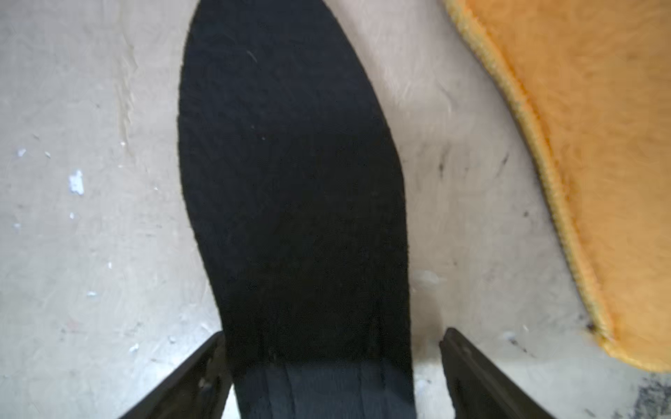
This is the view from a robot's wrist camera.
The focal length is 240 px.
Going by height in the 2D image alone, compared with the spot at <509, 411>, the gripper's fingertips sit higher.
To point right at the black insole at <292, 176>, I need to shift 1 inch left and 2 inches up.
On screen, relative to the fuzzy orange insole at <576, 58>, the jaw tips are lower.
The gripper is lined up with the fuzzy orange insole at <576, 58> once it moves 3 inches right and 4 inches up.
